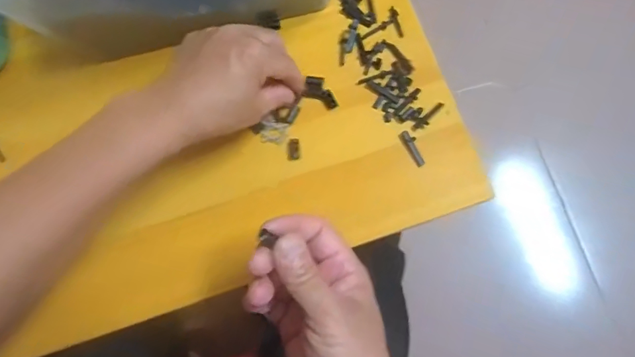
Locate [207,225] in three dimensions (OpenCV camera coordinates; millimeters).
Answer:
(-94, 40, 419)

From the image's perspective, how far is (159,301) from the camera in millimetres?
410

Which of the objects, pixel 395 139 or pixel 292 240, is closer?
pixel 292 240

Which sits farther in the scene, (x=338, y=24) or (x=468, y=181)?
(x=338, y=24)

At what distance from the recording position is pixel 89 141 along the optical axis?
33.7cm

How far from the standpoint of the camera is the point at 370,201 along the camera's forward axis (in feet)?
1.368

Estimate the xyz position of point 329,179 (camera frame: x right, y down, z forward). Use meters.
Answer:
(0.012, 0.001, 0.424)

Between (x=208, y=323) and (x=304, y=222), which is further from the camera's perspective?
(x=208, y=323)

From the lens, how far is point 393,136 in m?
0.423

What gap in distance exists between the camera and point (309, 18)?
46.0 centimetres

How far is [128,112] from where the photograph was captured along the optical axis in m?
0.353

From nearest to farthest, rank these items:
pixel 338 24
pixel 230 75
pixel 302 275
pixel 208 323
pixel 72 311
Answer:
1. pixel 302 275
2. pixel 230 75
3. pixel 72 311
4. pixel 338 24
5. pixel 208 323

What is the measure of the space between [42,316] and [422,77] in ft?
1.251

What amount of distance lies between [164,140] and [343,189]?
0.158 meters

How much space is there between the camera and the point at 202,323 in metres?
0.775

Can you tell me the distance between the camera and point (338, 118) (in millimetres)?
433

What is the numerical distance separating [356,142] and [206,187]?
14.0 centimetres

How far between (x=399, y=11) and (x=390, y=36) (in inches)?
1.19

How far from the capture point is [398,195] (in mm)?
412

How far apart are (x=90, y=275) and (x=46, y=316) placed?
0.046 m

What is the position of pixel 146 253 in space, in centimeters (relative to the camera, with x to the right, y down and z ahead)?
(-14.2, 6.2, 41.0)

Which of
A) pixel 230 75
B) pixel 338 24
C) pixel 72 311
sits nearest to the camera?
pixel 230 75
